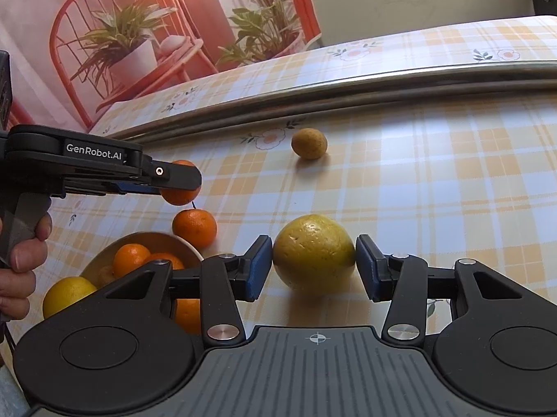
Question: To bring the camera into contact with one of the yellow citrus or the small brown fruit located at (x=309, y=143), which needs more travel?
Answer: the small brown fruit

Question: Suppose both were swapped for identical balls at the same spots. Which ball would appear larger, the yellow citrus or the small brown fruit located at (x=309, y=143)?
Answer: the yellow citrus

